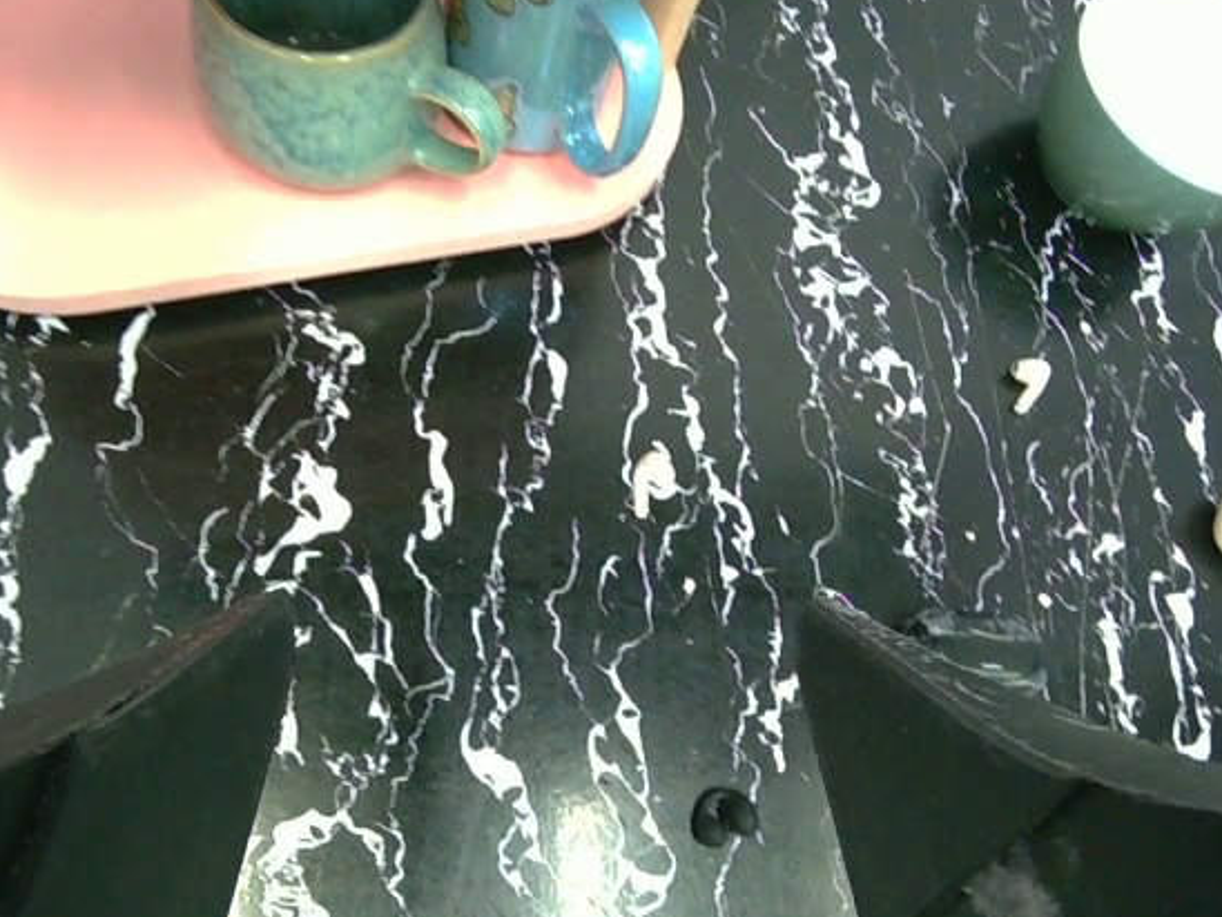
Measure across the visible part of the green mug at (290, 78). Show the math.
Actual size ≈ 10.4 cm
Edges: (200, 85), (450, 68)
Size in the image = √((450 − 200)² + (85 − 68)²) = 251 px
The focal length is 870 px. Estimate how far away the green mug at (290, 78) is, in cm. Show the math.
Depth = focal length × actual size / size in the image = 870 × 10.4 / 251 = 36.0 cm
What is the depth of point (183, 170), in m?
0.397
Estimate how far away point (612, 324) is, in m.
0.445
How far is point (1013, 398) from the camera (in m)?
0.475
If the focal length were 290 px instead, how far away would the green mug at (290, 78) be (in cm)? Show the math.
Depth = focal length × actual size / size in the image = 290 × 10.4 / 251 = 12.0 cm
